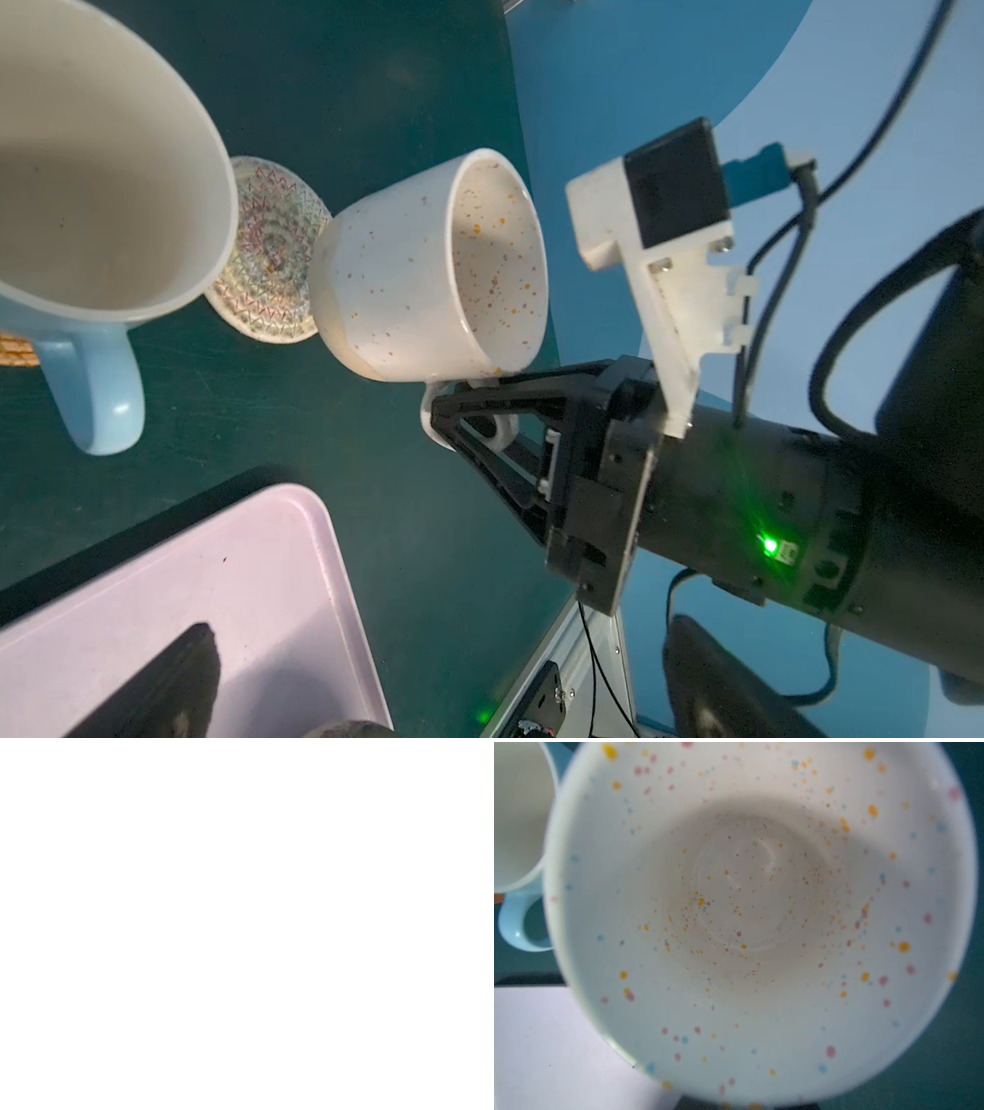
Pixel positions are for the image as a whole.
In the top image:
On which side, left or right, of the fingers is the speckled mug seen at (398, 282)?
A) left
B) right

A) left

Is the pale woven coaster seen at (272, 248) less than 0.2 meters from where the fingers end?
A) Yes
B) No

B) No

